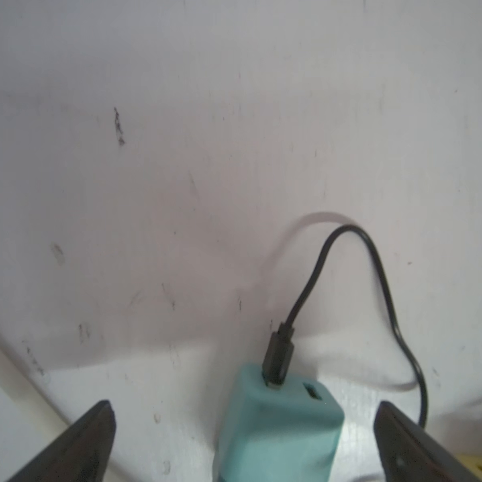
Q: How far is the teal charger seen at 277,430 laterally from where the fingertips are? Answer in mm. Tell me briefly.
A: For the teal charger seen at 277,430: 20 mm right.
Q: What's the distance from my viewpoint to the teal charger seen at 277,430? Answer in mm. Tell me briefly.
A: The depth is 99 mm.
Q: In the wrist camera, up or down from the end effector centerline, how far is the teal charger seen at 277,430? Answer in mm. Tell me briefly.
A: Offset is 12 mm down.
